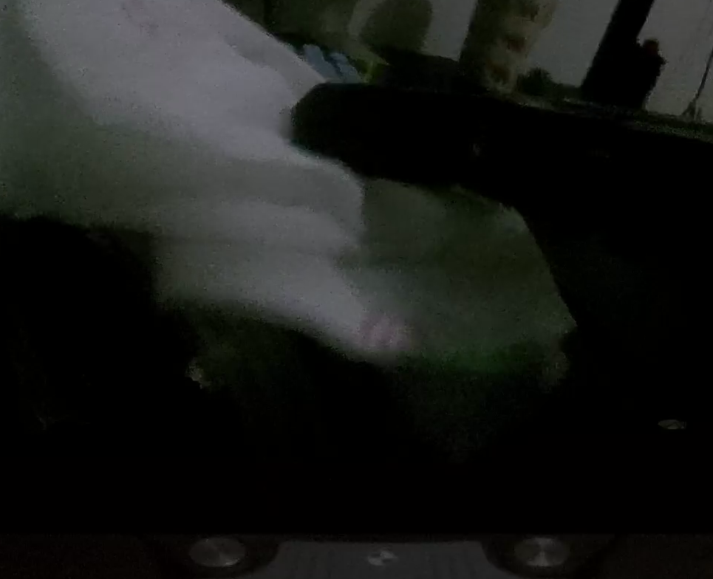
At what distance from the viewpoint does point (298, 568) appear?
67 mm

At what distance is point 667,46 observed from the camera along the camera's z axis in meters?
0.838

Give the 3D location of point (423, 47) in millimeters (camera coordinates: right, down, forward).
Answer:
(85, -308, 654)

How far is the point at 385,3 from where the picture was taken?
1.927 ft

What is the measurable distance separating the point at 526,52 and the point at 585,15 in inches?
12.57

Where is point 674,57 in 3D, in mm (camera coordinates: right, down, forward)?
(610, -438, 859)

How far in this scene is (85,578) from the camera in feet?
0.194

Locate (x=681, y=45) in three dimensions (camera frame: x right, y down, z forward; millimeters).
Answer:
(625, -462, 849)

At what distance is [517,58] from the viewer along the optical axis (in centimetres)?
52.3

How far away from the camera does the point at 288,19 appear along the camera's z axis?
1.783ft

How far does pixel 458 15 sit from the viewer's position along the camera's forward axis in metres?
0.643

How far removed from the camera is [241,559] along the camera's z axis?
6.8 cm

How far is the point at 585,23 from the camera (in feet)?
2.409
